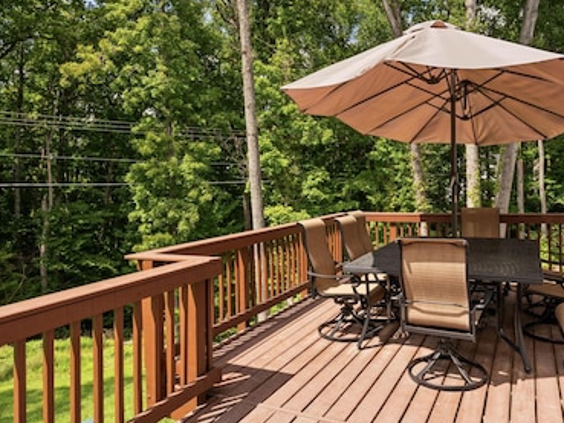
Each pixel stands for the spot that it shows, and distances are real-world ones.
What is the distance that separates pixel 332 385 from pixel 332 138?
11729mm

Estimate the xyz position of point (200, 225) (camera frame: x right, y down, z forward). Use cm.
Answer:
(-276, 42, 1626)

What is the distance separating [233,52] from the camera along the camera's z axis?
16541mm

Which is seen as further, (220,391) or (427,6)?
(427,6)

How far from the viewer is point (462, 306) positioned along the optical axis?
308cm

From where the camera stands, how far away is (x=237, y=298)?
14.8ft

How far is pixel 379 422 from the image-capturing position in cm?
278

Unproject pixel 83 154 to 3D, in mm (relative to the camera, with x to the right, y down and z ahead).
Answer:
(-7853, -2359, 18804)

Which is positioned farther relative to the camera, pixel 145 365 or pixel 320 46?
pixel 320 46

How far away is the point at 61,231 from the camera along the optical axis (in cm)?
1781

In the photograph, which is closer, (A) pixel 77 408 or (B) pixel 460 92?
(A) pixel 77 408

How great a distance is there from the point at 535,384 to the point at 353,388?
129 centimetres

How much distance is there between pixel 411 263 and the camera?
10.5 ft

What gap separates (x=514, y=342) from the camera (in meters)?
3.82

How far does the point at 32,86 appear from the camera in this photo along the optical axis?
1765cm

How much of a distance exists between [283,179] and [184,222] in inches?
140

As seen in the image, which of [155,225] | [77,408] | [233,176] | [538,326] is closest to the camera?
[77,408]

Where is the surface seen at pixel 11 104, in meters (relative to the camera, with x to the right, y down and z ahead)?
(-9.81, -4.01, 17.32)

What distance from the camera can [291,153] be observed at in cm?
1521

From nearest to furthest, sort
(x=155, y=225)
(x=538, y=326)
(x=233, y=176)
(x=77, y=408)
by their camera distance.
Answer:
(x=77, y=408) → (x=538, y=326) → (x=155, y=225) → (x=233, y=176)

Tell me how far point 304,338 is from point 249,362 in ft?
2.23

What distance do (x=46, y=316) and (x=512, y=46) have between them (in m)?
3.25

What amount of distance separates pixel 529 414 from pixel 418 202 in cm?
1067
